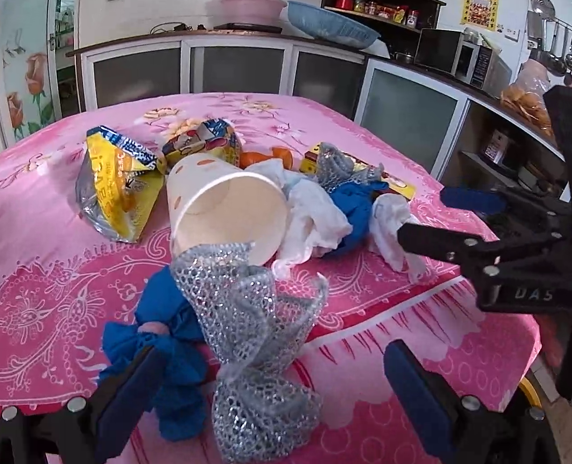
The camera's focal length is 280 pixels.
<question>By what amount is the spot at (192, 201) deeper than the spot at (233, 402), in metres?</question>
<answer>0.040m.</answer>
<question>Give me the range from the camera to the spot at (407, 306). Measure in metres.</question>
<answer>0.178m.</answer>
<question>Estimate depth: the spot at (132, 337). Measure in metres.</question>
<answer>0.107m.</answer>
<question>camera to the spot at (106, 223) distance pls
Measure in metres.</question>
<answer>0.184m.</answer>
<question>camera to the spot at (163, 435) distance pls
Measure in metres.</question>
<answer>0.088m.</answer>
